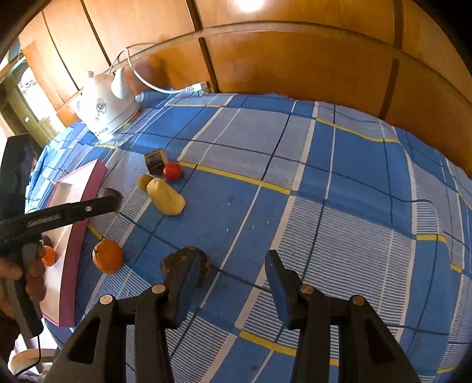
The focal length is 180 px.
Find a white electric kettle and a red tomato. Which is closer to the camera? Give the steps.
White electric kettle: at (107, 102), depth ≈ 29.5 cm
Red tomato: at (173, 171), depth ≈ 22.7 cm
Comparison: 22.7 < 29.5
Closer to the camera: red tomato
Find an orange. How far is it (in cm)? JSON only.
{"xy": [107, 255], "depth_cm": 16.3}
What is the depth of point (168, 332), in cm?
14.1
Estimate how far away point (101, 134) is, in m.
0.351
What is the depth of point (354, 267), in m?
0.143
